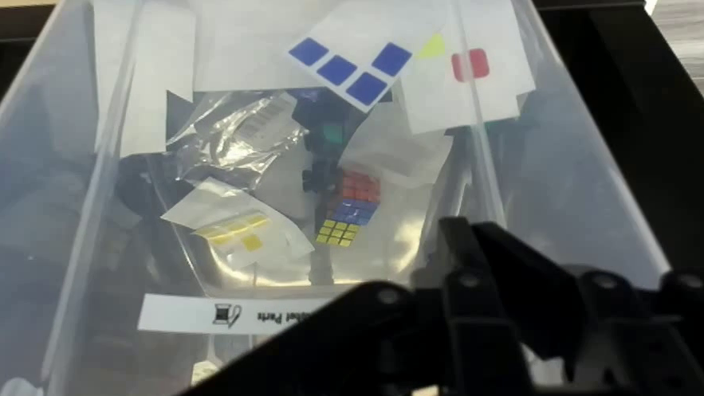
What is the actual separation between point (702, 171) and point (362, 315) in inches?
9.36

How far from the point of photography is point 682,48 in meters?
1.591

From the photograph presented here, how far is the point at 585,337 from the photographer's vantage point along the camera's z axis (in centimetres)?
9.9

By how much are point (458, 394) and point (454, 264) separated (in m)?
0.058

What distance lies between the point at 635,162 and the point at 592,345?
21.9cm

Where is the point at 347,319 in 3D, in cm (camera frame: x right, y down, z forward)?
(-0.1, 2.3, 11.2)

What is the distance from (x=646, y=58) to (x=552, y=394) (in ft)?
0.970

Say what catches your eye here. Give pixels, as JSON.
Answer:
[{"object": "cube", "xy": [354, 207]}]

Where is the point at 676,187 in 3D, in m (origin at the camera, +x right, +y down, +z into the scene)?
(0.155, -0.005, 0.275)

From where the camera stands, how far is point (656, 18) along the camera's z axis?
151.3 centimetres

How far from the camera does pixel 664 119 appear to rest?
0.984ft

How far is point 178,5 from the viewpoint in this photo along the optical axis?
30.1 cm

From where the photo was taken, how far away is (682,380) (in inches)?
3.39

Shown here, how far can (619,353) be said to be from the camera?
0.309ft

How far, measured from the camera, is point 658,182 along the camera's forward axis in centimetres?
27.8
